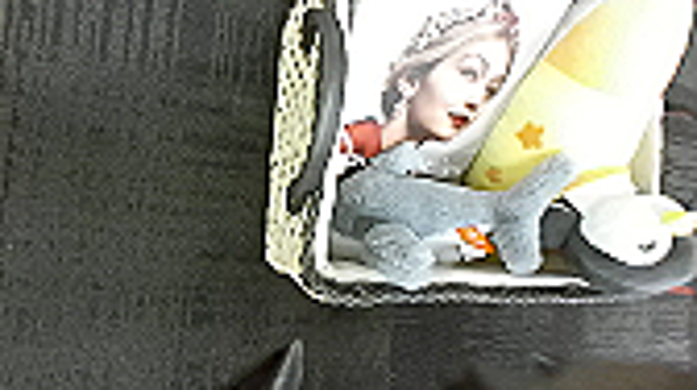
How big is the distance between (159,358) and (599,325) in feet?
2.194

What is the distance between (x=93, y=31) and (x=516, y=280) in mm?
459

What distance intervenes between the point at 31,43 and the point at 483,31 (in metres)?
0.407

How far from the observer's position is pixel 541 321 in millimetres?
578

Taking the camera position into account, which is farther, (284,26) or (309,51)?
(284,26)

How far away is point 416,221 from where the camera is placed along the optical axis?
1.071ft

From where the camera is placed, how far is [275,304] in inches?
16.93

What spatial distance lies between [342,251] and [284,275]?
0.139 m

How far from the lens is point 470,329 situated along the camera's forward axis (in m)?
0.529

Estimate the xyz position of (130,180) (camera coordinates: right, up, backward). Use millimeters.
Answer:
(-217, 25, -377)

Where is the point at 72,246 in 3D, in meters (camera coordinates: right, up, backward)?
(-0.264, -0.040, -0.360)

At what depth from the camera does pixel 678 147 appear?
70.9 cm

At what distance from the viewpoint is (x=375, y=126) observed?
335 millimetres

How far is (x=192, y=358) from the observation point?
397mm

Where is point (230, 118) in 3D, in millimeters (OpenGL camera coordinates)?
(-123, 95, -403)

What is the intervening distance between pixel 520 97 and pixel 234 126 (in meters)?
0.287

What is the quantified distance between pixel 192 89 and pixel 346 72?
0.790 feet

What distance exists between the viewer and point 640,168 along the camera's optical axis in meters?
0.392

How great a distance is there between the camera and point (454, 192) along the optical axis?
32.7 cm
